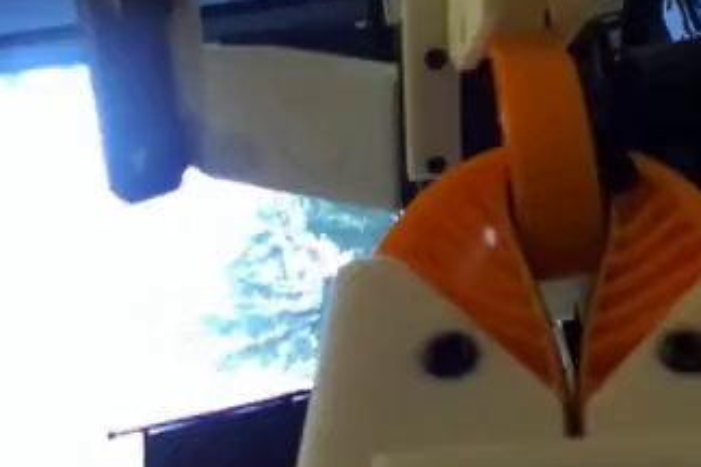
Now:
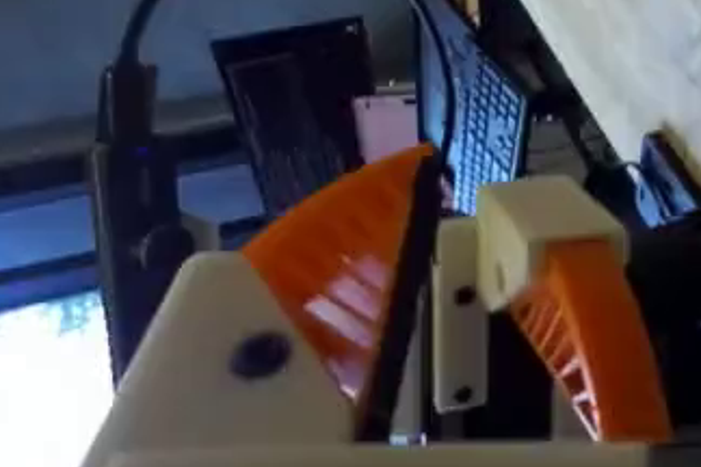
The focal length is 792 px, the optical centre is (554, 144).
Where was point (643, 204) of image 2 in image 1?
[669, 15]
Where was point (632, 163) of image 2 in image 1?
out of view
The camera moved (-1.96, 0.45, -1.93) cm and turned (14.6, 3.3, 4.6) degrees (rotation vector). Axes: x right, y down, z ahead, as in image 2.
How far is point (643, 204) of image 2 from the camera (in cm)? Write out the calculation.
Same point in image 1: (669, 15)
Lens distortion: small
Corrected for the turn = (669, 15) rotated by (-14.6, -3.3, -4.6) degrees = (619, 211)
Disparity in x = 619 - 643 = -24 px
Pixels from centre = 619 - 554 = 65 px
Depth = (focal length * move right - pixels from centre * move ahead) / disparity = (792 * (-1.96) - 65 * (-1.93)) / (-24) = (-1552.32 - (-125.45)) / (-24) = -1426.87 / (-24) = 59.5 cm
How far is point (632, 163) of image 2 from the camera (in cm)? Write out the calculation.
Same point in image 1: out of view, so can't triangulate
Depth by eye ~ 60.3 cm
